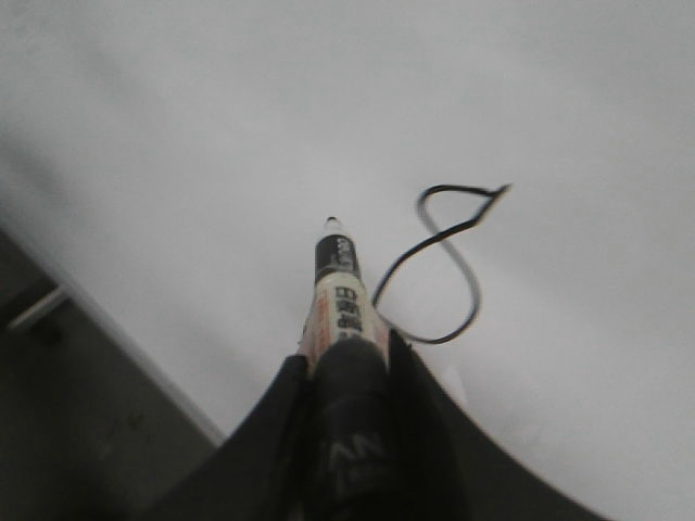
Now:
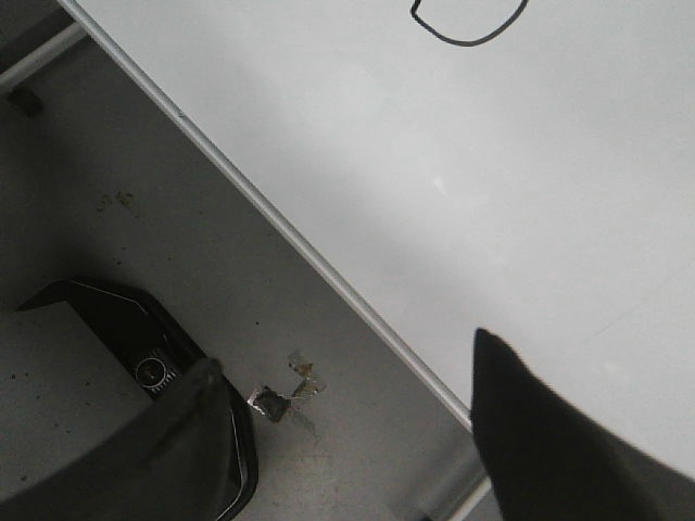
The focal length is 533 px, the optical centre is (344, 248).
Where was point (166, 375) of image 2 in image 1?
out of view
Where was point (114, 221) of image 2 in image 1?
[124, 447]
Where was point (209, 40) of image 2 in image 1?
[188, 317]
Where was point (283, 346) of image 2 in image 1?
out of view
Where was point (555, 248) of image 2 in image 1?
out of view
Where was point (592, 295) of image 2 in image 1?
out of view
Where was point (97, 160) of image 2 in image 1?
[110, 382]
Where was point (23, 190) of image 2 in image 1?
[35, 421]
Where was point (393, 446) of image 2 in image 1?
out of view
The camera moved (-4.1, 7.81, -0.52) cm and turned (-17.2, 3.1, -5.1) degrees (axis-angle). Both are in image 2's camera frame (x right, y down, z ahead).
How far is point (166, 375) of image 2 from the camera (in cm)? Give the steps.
Same point in image 1: out of view, so can't triangulate
Estimated depth: about 89.2 cm
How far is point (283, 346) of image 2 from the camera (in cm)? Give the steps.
Same point in image 1: out of view, so can't triangulate
Estimated depth: about 110.5 cm
